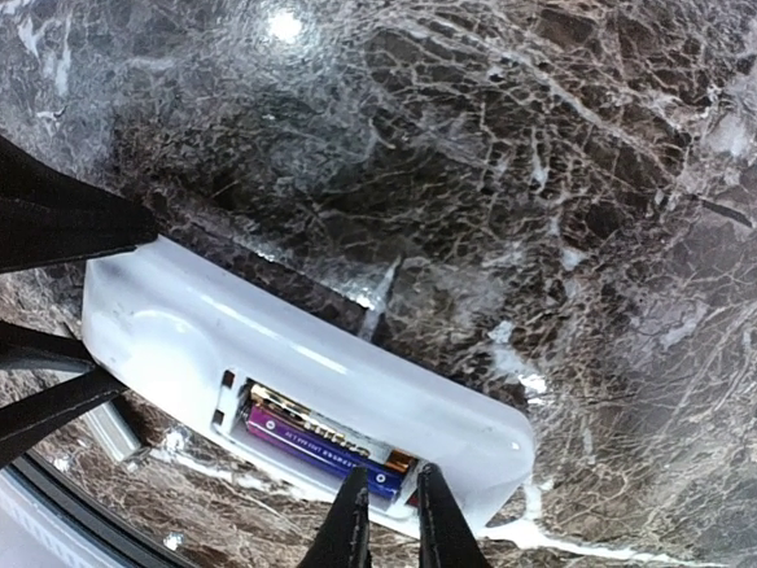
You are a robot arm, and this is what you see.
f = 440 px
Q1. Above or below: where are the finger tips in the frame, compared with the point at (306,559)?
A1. above

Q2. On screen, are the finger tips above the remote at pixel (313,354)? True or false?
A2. false

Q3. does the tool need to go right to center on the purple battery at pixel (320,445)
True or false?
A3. false

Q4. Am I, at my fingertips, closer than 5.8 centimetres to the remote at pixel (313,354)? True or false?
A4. true

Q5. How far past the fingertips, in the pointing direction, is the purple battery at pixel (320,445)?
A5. approx. 10 millimetres

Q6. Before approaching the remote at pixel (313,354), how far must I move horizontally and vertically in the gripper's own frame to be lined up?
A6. 18 millimetres to the left; 26 millimetres up

